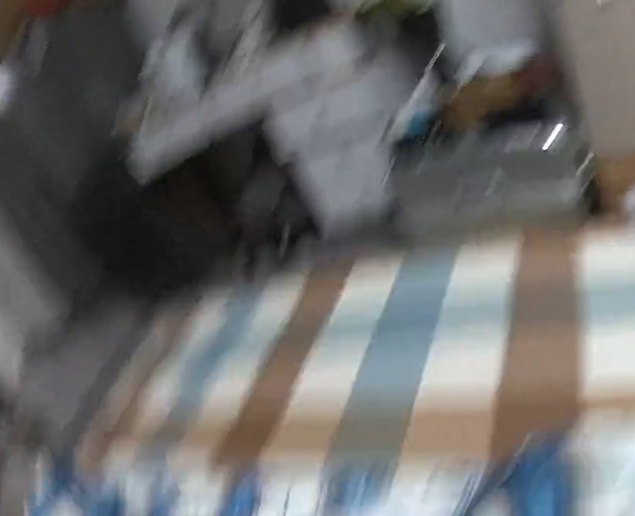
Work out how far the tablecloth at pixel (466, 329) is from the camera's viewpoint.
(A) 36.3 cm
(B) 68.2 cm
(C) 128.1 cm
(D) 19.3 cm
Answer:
A
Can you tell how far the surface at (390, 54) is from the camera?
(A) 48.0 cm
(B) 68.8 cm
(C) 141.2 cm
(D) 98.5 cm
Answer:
C
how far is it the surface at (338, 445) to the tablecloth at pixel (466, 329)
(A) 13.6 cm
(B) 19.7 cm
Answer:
A
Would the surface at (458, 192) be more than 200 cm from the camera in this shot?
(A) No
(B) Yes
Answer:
A
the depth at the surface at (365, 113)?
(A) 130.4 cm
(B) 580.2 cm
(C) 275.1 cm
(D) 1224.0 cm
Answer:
A
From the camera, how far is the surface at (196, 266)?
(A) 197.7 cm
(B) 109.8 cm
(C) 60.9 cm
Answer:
A
